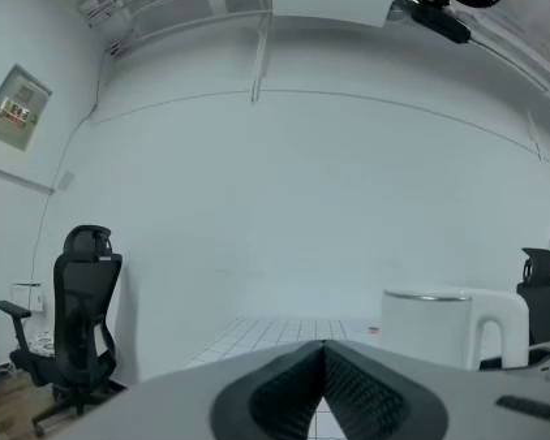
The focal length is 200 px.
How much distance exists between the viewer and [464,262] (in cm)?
79.2

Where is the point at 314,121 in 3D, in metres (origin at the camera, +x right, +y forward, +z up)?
(0.211, 1.091, 0.580)

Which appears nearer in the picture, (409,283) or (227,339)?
(227,339)

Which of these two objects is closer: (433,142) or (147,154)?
(433,142)

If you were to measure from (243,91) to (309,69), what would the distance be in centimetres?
48.8

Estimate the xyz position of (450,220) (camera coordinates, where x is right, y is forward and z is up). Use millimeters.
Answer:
(998, 858, 26)

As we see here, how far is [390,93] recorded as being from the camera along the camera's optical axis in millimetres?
1083

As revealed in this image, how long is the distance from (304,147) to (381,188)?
475 millimetres

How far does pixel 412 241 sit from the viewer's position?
871mm

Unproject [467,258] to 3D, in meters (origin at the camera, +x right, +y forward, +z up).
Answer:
(1.111, 0.793, -0.198)

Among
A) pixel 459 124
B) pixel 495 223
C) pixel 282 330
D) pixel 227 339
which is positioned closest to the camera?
pixel 227 339

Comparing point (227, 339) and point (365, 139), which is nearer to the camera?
point (227, 339)

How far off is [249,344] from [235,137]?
3.435 feet

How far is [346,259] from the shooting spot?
2.972 feet

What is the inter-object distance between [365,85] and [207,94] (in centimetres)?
104.0

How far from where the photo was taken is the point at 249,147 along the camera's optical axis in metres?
1.10

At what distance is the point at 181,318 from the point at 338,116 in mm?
1431

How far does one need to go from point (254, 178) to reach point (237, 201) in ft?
0.48

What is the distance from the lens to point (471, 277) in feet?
2.50

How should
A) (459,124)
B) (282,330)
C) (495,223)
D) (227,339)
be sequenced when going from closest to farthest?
(227,339)
(282,330)
(495,223)
(459,124)

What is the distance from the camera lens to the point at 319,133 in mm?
1070

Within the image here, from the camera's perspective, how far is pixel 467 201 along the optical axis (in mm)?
863

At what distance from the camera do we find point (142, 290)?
1.03 metres
